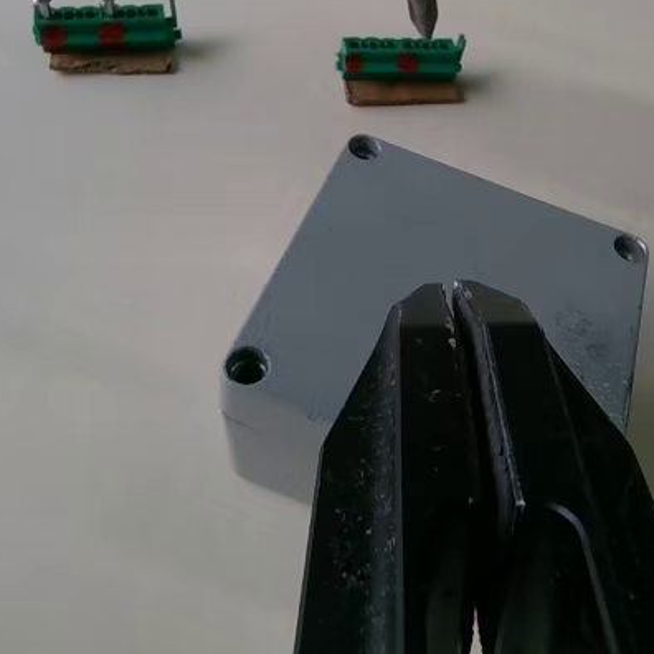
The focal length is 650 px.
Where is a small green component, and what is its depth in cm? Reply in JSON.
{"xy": [364, 58], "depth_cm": 24.0}
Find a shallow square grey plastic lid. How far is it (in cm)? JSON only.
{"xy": [397, 220], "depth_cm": 14.9}
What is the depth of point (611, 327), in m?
0.139
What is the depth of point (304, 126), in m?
0.237
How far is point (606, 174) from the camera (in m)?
0.249
